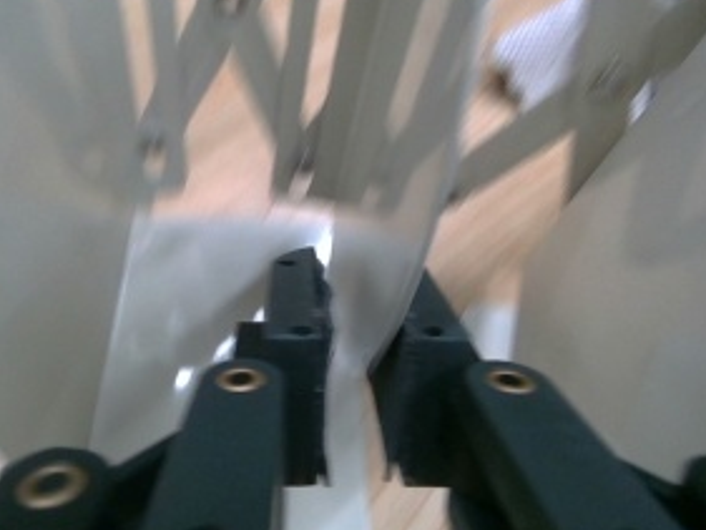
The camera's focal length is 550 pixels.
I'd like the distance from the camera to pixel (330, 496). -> around 162 mm
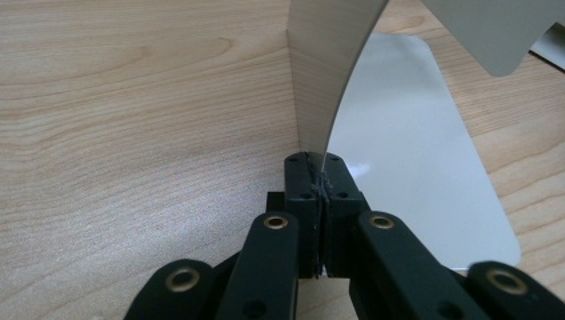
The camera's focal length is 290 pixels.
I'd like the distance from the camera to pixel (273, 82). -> around 144 mm
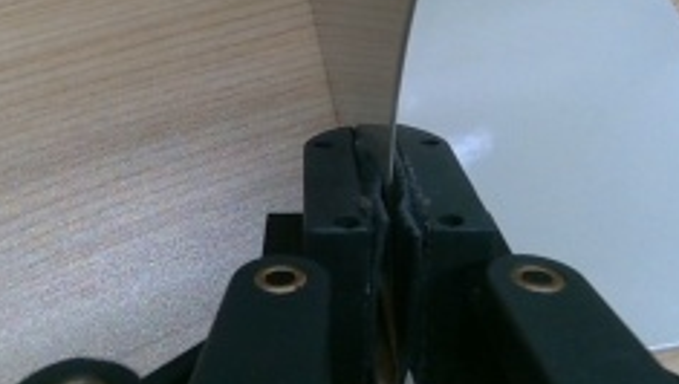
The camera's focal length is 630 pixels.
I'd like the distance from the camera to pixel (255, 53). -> around 130 mm
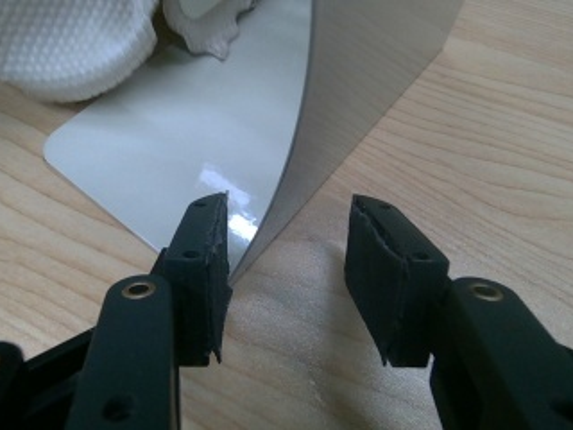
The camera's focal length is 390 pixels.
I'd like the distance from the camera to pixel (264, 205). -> around 120 mm
